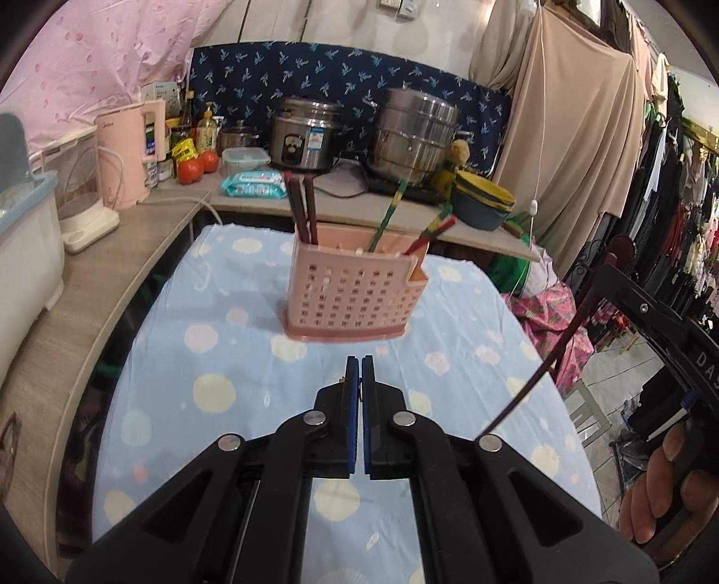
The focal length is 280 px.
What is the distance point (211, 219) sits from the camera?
0.611 meters

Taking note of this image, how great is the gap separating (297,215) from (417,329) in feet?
0.926

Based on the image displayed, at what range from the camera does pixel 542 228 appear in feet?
4.074

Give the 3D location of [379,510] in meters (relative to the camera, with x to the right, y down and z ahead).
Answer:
(0.020, 0.227, 0.219)

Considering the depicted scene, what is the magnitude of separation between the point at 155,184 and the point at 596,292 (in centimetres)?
93.9

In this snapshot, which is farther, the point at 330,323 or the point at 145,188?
the point at 145,188

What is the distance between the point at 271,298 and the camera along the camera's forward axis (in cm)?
41.8

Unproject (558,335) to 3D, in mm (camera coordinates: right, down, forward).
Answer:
(779, 175, 875)

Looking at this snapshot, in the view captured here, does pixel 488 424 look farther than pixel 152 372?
Yes

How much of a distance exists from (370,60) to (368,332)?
1.096 meters

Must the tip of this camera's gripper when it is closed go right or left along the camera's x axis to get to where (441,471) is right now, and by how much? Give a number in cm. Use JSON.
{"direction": "right", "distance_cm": 2.0}

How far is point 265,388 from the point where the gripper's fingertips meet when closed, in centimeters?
22.0

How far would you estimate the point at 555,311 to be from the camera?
2.985ft

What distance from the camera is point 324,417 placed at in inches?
3.07

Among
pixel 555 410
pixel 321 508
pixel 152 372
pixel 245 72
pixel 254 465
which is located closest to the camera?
pixel 254 465

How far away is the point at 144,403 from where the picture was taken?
0.229 m

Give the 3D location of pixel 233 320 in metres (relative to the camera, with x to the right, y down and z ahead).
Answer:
(-0.180, 0.041, 0.361)

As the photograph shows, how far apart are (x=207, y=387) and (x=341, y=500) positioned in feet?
0.648

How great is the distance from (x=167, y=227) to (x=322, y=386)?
0.417 meters

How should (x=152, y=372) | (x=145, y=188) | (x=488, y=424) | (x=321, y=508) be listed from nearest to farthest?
(x=321, y=508), (x=152, y=372), (x=488, y=424), (x=145, y=188)

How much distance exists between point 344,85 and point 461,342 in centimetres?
106.9

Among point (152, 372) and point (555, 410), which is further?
point (555, 410)

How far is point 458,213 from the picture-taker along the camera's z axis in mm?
891

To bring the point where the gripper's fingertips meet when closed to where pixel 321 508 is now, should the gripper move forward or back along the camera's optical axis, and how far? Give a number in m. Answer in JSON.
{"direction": "forward", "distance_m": 0.080}

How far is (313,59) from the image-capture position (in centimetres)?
81.5

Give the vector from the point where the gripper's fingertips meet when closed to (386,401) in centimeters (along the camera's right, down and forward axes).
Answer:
(1.0, 0.4, -3.8)

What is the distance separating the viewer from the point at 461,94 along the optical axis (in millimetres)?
953
